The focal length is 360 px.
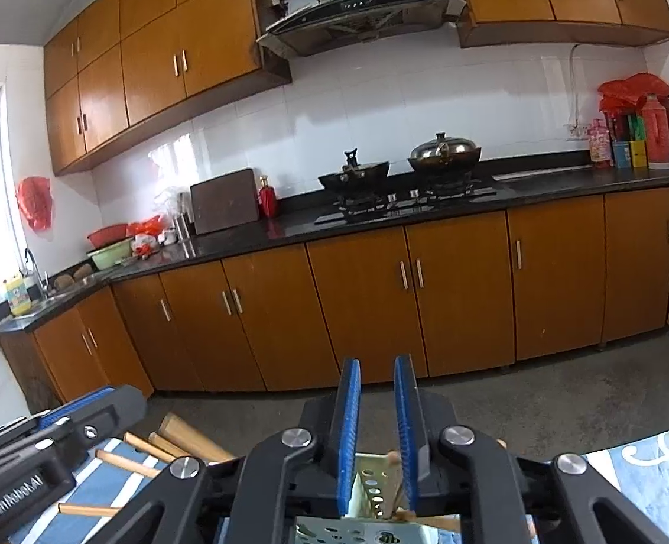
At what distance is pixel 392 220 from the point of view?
4.252ft

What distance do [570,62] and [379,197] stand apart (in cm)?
128.8

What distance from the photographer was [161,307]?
1655mm

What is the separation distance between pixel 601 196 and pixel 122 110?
2.299m

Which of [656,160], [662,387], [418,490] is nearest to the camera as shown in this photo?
[418,490]

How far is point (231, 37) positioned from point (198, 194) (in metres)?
0.917

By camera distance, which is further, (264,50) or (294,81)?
(294,81)

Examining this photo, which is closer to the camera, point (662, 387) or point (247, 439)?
point (662, 387)

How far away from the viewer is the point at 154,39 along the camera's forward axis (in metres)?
1.428

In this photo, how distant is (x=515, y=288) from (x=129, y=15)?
237.5 cm

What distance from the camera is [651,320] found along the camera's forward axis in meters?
1.173

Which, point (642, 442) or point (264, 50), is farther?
point (264, 50)

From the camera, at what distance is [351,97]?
1.711m

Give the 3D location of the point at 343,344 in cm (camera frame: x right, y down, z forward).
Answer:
(3.6, 30.2, 151.2)

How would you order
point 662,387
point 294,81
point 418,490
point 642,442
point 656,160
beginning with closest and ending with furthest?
point 418,490, point 642,442, point 662,387, point 656,160, point 294,81

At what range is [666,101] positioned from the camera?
1.033 meters

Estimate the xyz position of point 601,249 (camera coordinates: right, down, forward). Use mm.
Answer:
(1033, -93, 1147)

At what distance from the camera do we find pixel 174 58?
4.743ft

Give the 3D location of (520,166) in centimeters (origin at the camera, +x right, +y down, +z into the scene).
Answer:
(92.7, -54.2, 162.2)

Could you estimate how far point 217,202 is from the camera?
1968 millimetres

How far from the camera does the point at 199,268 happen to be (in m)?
1.531

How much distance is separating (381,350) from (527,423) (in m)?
0.663

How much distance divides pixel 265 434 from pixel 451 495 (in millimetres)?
1582
